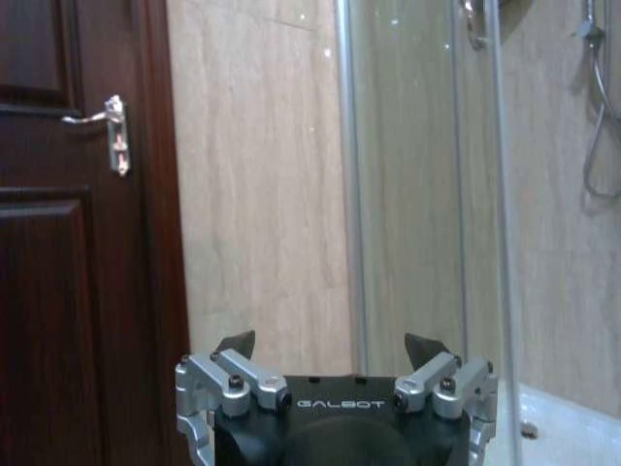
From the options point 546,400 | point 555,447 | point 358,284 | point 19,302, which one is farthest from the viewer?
point 546,400

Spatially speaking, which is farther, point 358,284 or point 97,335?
point 358,284

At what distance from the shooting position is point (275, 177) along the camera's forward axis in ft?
2.91

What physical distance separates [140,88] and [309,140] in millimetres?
445

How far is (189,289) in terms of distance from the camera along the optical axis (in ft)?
2.54

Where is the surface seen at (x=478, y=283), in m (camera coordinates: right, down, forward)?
(0.352, 0.074, 0.675)

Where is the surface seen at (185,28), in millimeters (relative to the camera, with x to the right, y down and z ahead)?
(-314, -384, 775)

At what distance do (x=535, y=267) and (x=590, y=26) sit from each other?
0.65 metres

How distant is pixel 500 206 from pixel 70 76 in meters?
0.98

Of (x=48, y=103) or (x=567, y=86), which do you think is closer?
(x=48, y=103)

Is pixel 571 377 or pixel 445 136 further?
pixel 571 377

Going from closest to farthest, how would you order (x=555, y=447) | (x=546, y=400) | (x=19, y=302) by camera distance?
1. (x=19, y=302)
2. (x=555, y=447)
3. (x=546, y=400)

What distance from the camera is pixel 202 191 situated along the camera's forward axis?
79.1 centimetres

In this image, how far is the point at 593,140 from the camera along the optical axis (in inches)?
43.84

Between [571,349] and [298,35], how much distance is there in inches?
50.74

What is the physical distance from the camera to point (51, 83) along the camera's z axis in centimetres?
72.4

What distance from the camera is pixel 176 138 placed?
0.76 m

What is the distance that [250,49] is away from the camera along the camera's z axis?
0.85 m

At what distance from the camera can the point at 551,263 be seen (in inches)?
48.21

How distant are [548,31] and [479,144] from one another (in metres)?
0.90

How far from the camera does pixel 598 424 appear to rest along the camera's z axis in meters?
1.12

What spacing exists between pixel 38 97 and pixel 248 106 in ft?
1.53

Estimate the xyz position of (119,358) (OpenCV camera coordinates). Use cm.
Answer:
(-48.1, 22.5, 78.3)
